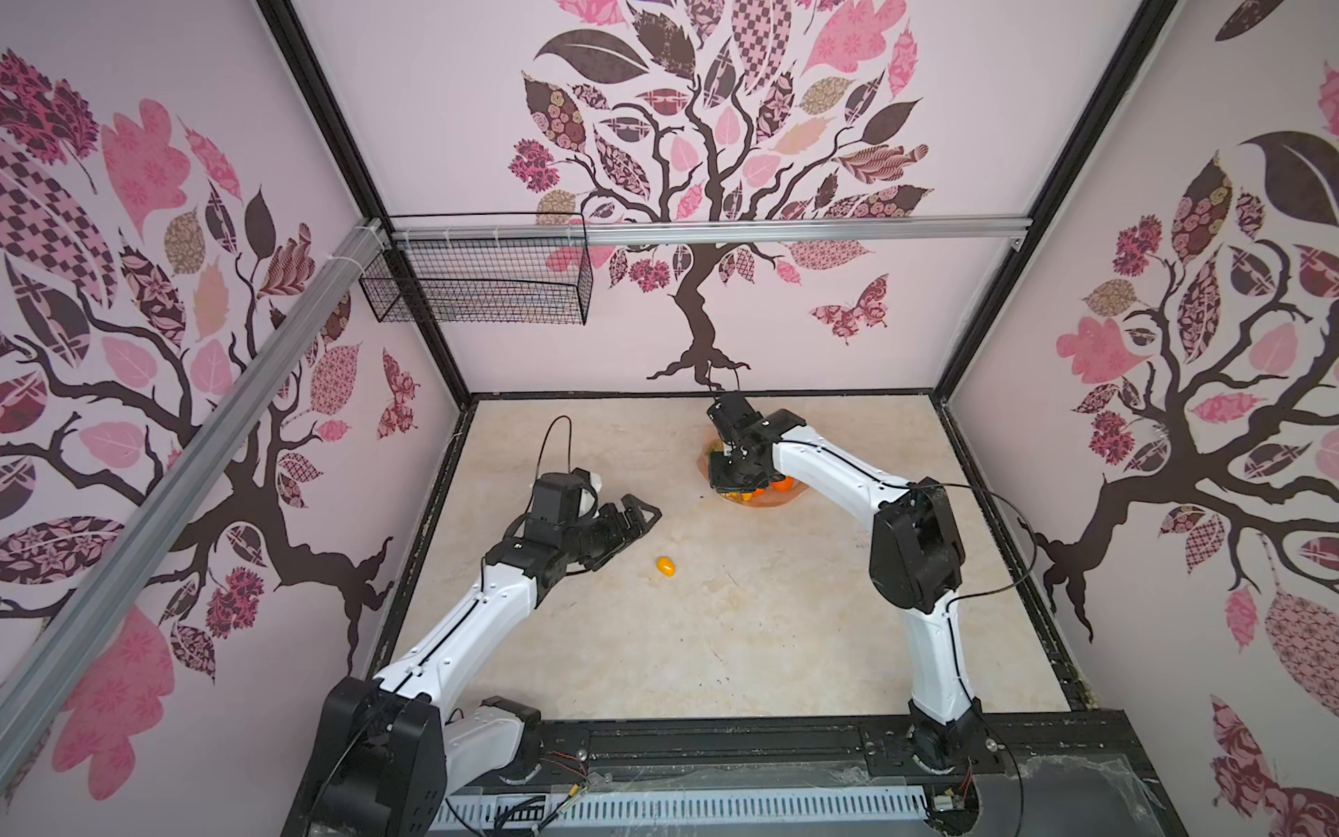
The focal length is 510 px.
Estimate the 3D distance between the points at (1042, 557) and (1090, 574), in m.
0.10
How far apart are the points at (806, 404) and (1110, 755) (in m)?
0.80
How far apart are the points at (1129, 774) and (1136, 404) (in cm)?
54.3
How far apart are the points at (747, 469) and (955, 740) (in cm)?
44.3
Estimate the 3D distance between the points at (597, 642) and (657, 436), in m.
0.47
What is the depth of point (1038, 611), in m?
0.95
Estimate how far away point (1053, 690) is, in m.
0.82
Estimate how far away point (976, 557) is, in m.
0.96
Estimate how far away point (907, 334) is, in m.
1.18
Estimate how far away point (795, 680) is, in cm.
82.8
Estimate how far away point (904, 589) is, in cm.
55.5
